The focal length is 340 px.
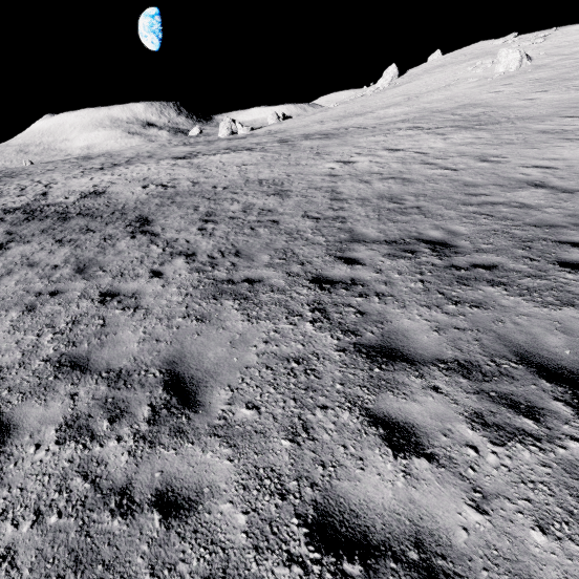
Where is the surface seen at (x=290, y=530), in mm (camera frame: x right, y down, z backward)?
(-2, 1746, -2468)

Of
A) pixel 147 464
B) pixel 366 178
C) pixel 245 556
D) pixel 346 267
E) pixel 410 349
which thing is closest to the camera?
pixel 245 556

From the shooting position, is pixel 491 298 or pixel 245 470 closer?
pixel 245 470

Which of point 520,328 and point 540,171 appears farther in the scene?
point 540,171

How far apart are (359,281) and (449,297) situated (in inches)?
56.5

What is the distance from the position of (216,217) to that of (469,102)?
1196 inches

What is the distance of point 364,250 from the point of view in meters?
7.20

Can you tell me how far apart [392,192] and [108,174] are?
25.3 meters

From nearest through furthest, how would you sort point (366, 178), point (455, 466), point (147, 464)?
point (455, 466) < point (147, 464) < point (366, 178)

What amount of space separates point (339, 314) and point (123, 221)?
1007 centimetres

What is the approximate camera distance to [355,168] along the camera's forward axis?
620 inches

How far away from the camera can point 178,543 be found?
244 centimetres

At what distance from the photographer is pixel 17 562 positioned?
240 centimetres

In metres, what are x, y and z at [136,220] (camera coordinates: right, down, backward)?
(-5.51, -2.48, -11.83)

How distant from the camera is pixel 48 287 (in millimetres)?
7015

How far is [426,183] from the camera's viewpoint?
11.9 meters

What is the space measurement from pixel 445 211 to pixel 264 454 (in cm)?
817

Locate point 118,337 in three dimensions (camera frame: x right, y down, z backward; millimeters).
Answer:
(-2614, 722, -5010)

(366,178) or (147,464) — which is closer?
(147,464)

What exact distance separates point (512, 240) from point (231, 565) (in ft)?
23.7

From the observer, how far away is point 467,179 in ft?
38.0

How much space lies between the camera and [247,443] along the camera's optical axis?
3.16 m

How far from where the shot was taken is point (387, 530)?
2.43m
